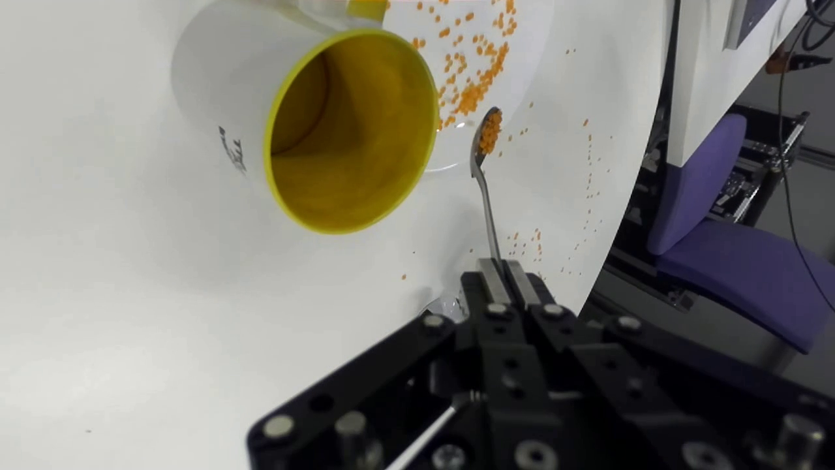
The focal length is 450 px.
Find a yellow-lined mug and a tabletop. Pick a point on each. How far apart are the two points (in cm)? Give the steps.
Yellow-lined mug: pixel (313, 124), depth: about 25.1 cm
Tabletop: pixel (130, 275), depth: about 23.6 cm
Offset across the image: about 12.5 cm
Depth offset = 25.1 - 23.6 = 1.5 cm
Total distance = sqrt(offset across the image^2 + depth offset^2) = sqrt(12.5^2 + 1.5^2) = 12.6 cm
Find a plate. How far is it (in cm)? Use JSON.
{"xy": [530, 51], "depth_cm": 35.1}
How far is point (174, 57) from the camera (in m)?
0.202
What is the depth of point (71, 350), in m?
0.234
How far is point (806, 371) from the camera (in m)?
2.239
